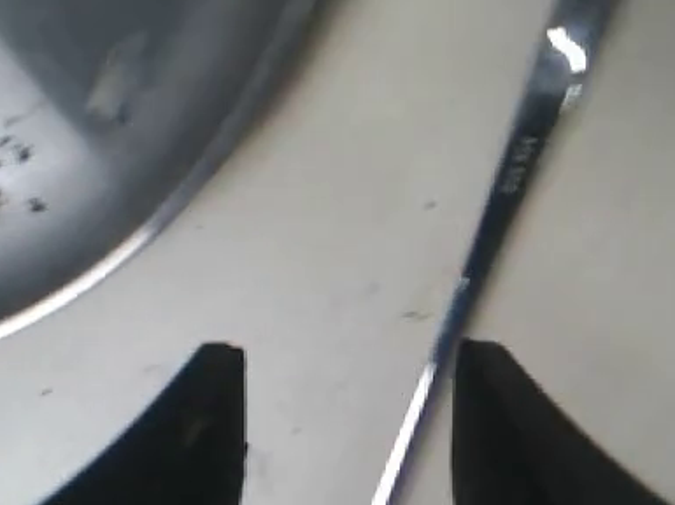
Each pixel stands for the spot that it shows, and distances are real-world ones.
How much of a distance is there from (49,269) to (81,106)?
0.037 meters

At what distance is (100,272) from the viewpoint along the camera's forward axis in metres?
0.191

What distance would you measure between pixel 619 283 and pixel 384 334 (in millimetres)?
51

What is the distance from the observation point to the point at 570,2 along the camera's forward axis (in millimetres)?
162

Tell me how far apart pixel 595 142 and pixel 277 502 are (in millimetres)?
112

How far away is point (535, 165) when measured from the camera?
0.173 m

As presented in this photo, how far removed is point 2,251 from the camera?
0.204 meters

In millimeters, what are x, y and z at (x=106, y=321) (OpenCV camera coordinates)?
(-55, 16, 208)

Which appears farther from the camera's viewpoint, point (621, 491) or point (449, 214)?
point (449, 214)

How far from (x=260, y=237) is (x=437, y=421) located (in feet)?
0.185

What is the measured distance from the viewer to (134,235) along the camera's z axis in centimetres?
18.9

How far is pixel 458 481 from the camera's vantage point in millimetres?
117

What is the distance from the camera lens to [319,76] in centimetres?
17.8

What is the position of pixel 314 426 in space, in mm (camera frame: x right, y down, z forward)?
(-5, 40, 203)

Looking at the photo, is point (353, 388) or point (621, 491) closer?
point (621, 491)

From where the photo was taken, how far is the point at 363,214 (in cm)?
18.4

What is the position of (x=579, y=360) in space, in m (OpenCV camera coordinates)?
(0.050, 0.022, 0.182)

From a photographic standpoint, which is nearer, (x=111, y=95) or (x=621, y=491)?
(x=621, y=491)

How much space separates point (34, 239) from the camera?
201 mm

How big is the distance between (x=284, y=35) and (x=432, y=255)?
0.182 feet
